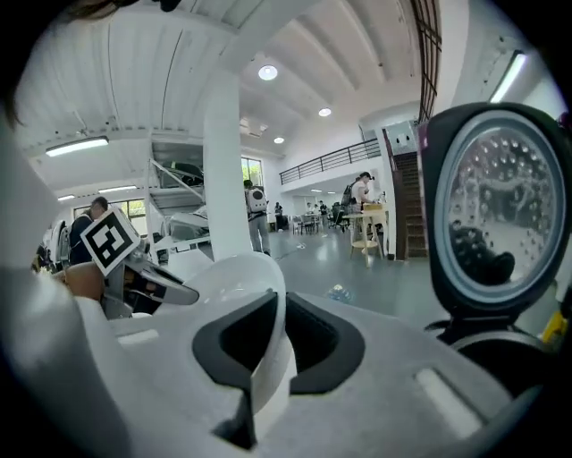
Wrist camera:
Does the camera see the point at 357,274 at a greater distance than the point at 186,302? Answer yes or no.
Yes.
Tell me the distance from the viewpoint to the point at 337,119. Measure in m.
About 4.96 meters from the camera.
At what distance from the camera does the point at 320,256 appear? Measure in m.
About 2.47 meters from the camera.
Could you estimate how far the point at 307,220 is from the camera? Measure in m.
Approximately 4.94 meters.
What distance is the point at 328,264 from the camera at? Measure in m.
It's roughly 2.08 meters from the lens.
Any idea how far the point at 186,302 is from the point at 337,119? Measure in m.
Roughly 7.35 meters.
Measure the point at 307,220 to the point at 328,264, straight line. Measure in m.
I'd say 2.98 meters.
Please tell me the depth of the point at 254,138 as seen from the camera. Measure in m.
Its depth is about 6.07 meters.
